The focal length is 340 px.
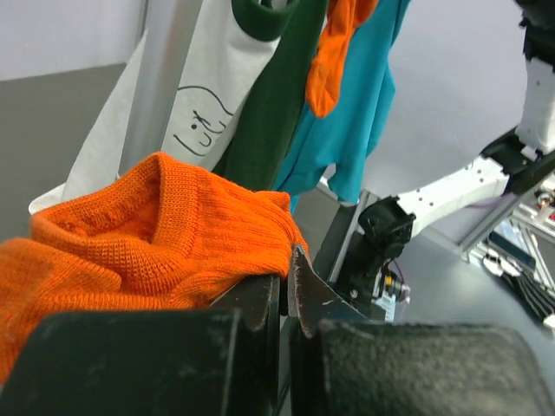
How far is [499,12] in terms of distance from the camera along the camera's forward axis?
0.645 meters

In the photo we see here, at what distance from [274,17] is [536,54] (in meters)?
0.420

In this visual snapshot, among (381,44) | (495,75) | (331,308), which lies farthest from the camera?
(495,75)

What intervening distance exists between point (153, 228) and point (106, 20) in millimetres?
920

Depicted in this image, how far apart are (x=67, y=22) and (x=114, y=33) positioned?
0.456 ft

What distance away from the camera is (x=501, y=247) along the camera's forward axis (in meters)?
0.954

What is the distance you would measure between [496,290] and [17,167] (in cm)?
98.8

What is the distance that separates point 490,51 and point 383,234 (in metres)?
0.460

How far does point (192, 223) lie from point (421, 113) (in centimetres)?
79.5

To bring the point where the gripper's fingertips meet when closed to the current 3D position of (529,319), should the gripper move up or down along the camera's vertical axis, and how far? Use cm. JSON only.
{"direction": "down", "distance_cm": 23.1}

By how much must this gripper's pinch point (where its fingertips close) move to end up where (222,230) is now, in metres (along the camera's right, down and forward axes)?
(-0.020, -0.012, -0.042)

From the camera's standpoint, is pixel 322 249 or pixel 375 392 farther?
pixel 322 249

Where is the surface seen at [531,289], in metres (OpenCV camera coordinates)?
(0.601, 0.194, 0.807)

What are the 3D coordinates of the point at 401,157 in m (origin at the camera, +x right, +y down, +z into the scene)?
(0.300, -0.128, 0.845)

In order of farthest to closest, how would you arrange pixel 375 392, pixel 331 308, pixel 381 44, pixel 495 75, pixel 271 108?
pixel 495 75, pixel 381 44, pixel 271 108, pixel 331 308, pixel 375 392

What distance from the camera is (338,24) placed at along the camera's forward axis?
301mm

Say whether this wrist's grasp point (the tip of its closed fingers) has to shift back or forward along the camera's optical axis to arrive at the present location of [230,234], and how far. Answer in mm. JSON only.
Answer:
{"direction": "back", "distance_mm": 42}

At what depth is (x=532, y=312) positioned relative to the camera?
0.779m

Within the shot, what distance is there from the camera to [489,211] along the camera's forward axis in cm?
82.2

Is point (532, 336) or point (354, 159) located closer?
point (354, 159)

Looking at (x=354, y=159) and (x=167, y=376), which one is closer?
(x=167, y=376)

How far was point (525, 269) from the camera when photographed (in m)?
0.919

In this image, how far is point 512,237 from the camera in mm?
1045

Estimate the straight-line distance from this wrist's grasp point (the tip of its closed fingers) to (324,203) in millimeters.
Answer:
658

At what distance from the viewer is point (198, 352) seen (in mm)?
32

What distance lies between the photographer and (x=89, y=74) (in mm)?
801

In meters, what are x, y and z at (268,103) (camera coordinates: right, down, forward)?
(-0.013, -0.099, 0.319)
